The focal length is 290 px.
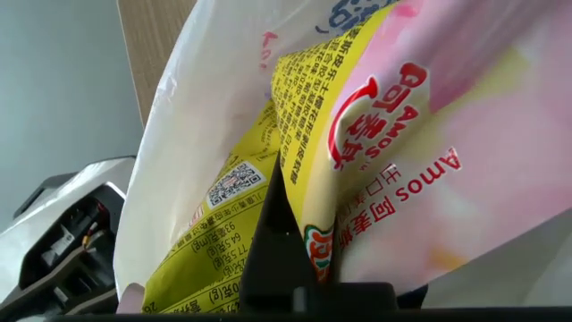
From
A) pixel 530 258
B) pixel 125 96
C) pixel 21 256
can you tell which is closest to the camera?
pixel 530 258

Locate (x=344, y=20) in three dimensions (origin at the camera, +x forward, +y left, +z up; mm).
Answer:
(172, -36, 84)

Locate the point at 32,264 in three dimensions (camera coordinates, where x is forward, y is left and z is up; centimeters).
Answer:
(76.2, 66.1, -27.1)

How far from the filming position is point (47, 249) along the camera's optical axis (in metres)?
0.78

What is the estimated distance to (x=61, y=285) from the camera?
2.328 feet

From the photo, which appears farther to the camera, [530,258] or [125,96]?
[125,96]

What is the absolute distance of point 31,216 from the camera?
2.440ft

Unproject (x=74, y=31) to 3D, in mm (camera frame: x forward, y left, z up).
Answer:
(1084, 785, 487)

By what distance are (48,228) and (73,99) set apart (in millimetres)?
508

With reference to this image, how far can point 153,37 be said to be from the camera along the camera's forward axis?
0.827 ft

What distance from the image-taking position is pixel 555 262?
14.1cm

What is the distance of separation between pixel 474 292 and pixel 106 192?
2.727ft

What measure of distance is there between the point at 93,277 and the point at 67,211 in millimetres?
186

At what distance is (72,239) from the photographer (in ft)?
2.54

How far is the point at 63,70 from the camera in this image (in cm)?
106.2

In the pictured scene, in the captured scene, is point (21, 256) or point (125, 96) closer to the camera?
point (21, 256)

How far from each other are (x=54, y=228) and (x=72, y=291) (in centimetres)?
17.4

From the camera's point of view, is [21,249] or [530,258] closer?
[530,258]

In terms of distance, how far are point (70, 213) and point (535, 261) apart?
36.87 inches

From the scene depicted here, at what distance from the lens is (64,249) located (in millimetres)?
776

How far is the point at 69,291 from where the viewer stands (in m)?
0.71

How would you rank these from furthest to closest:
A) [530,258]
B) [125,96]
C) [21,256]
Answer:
[125,96] → [21,256] → [530,258]

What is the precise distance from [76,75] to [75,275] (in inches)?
28.14
